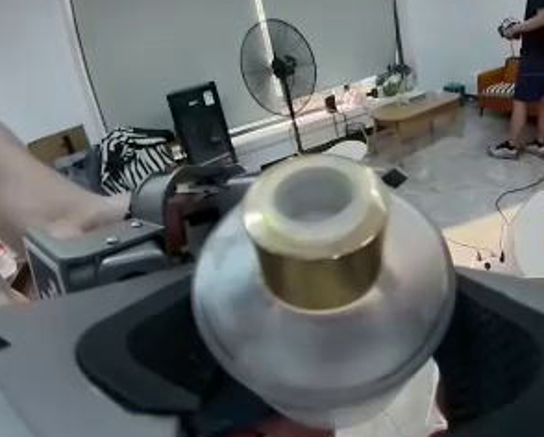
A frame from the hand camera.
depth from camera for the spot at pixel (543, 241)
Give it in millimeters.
The depth is 988 mm.
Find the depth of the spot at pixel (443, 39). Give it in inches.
Roughly 106.7 in from the viewpoint.
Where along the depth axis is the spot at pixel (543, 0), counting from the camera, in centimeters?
98.2 cm.
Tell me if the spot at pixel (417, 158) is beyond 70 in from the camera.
Yes.
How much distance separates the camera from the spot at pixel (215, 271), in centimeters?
It's about 9.7 cm away.
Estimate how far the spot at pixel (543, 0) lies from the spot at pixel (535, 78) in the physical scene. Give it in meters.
I get 0.626 m.
